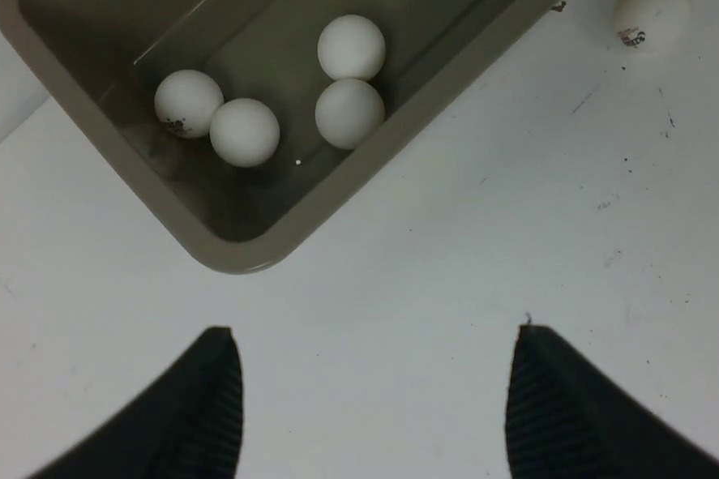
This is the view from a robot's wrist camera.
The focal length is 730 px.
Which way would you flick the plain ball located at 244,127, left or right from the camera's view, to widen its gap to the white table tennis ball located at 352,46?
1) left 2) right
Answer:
1
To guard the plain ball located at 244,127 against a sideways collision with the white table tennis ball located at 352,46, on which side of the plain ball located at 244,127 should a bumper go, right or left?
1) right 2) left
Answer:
1
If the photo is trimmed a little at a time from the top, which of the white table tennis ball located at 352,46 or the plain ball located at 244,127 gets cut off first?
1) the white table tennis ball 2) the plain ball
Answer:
1
